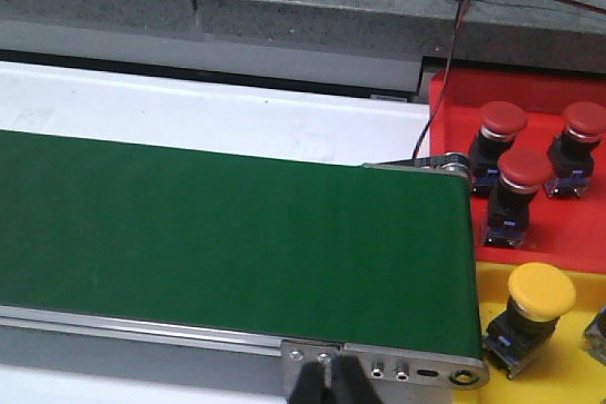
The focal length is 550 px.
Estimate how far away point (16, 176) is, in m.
0.378
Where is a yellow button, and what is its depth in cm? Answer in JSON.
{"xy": [540, 287], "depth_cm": 31.5}
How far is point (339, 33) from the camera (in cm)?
51.7
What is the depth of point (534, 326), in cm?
32.5
